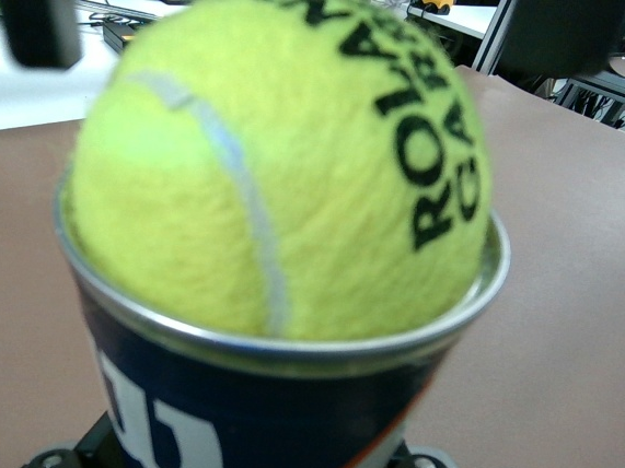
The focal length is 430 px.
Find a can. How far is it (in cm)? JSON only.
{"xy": [256, 431], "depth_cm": 7.4}
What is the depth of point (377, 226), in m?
0.065
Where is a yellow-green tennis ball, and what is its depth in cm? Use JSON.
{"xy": [280, 179], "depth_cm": 6.3}
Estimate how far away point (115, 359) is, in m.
0.076
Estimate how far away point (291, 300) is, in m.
0.068
